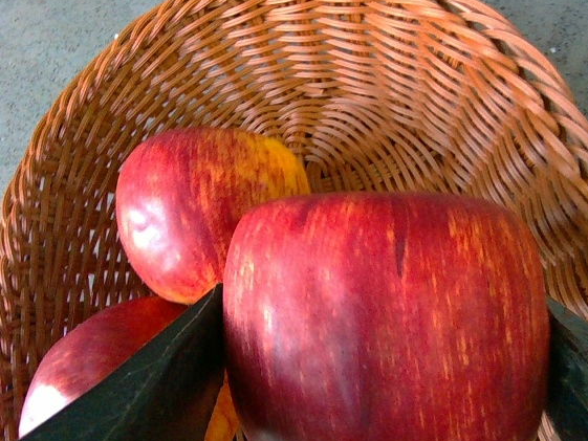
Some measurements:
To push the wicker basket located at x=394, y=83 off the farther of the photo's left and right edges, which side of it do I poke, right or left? right
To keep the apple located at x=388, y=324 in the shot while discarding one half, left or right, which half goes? left
